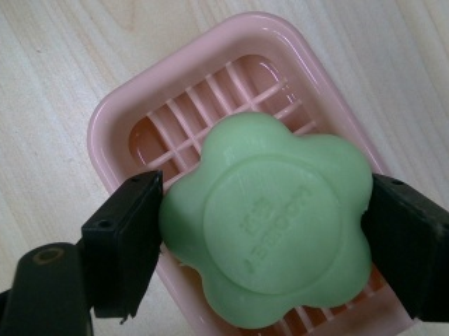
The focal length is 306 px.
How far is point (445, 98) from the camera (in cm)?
12.9
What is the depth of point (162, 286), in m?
0.137
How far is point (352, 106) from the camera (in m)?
0.131
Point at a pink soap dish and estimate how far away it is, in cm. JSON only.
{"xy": [145, 110], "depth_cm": 11.0}
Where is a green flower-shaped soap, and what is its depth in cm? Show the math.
Position in the image: (271, 225)
Opposite edges: (160, 219), (359, 222)
Span in the image = √((359 − 160)² + (222 − 219)²) = 199 px
Actual span ≈ 4.9 cm
Depth = focal length × actual span / span in the image = 306 × 4.9 / 199 = 7.5 cm
